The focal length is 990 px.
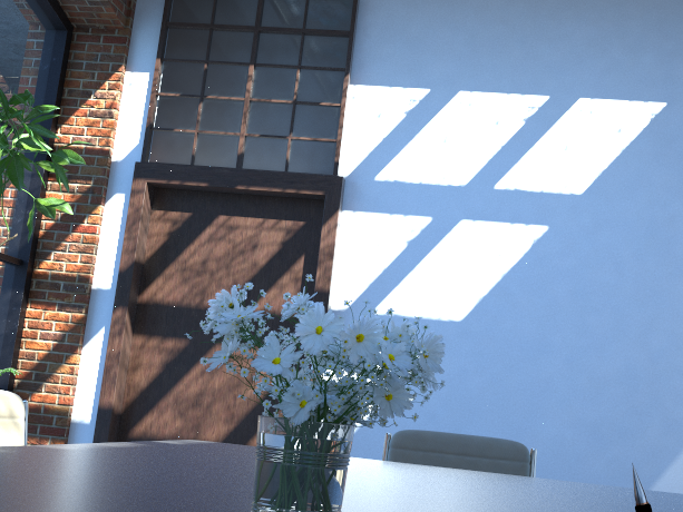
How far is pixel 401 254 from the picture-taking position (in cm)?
626

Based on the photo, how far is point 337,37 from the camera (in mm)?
6536

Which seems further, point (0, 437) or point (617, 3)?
point (617, 3)

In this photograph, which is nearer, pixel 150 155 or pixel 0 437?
pixel 0 437

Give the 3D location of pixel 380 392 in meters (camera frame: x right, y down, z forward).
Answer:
(0.05, 0.16, 1.18)

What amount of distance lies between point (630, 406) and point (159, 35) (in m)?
3.91

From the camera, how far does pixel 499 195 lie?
6.21 metres

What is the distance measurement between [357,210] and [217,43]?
4.93 ft

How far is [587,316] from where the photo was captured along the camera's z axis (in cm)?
599

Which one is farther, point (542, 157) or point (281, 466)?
point (542, 157)

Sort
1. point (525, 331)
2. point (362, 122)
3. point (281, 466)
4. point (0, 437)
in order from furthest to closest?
point (362, 122) → point (525, 331) → point (0, 437) → point (281, 466)

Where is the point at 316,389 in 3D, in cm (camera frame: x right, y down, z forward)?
(-3, 16, 121)

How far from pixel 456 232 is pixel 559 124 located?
959mm

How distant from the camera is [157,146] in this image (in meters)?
6.62

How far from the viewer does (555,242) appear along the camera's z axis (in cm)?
610

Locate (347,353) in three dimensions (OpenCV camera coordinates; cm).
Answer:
(1, 11, 110)

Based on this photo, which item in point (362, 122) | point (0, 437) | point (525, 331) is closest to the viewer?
point (0, 437)

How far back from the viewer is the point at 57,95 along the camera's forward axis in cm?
673

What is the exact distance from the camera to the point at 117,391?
637 centimetres

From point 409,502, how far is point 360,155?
4.73 m

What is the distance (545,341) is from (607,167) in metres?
1.17

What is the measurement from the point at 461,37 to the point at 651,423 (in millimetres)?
2732

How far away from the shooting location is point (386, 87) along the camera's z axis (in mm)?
6469
